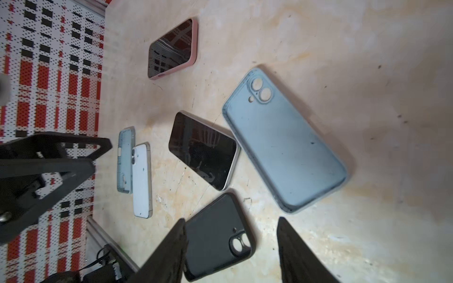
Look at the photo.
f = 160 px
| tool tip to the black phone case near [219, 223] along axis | 3.3 in. |
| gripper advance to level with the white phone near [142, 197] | 7.5 in. |
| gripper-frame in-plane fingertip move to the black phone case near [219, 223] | Left: 0.5 in, down: 4.3 in. |
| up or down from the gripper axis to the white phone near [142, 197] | Down. |
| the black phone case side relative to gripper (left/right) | Left. |
